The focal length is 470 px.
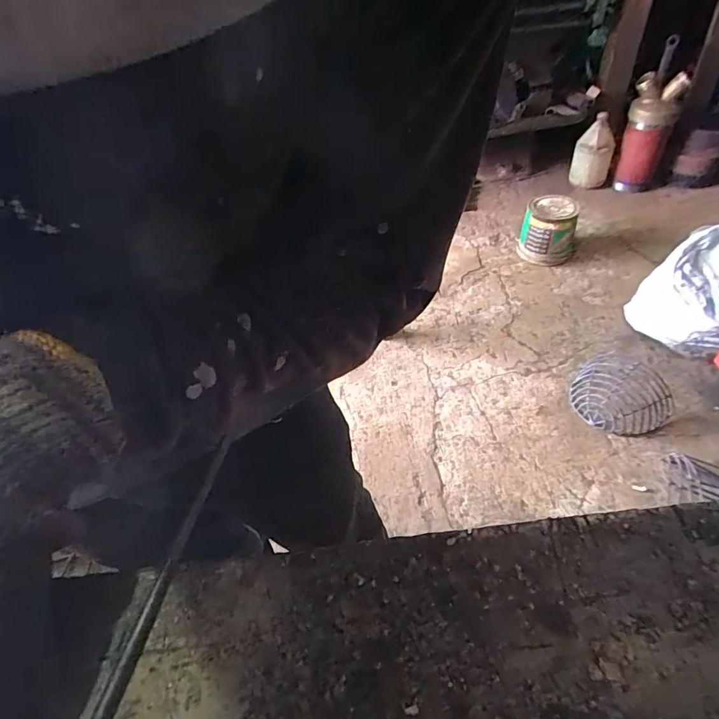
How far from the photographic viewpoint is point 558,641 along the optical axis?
161 millimetres

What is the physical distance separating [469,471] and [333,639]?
1078mm

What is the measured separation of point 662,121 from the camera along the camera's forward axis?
1.665 m

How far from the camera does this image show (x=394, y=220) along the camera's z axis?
0.246 meters

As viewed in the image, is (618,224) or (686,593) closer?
(686,593)

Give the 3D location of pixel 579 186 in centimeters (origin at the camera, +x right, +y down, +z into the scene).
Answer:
(89.8, -70.5, 190.7)

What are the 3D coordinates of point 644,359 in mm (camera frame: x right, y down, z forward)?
(836, -1, 1368)

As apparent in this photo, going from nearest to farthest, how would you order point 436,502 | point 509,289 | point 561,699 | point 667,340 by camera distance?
point 561,699 < point 436,502 < point 667,340 < point 509,289

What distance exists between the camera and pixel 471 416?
129.9 cm

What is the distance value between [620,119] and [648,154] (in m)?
0.184

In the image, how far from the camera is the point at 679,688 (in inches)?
5.94

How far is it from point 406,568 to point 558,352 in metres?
1.385

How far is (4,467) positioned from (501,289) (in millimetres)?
1629

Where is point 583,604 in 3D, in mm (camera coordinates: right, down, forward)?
(81, 88, 168)

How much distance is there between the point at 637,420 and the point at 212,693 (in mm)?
1302

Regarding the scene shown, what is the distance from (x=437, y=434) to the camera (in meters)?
1.277

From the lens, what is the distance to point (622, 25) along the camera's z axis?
1637 mm

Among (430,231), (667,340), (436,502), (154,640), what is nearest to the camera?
(154,640)

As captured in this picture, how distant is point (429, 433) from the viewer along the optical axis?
1280 mm

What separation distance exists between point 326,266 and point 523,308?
4.706 ft

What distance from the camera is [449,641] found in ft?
0.544

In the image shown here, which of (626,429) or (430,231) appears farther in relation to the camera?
(626,429)

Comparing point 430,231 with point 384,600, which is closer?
point 384,600
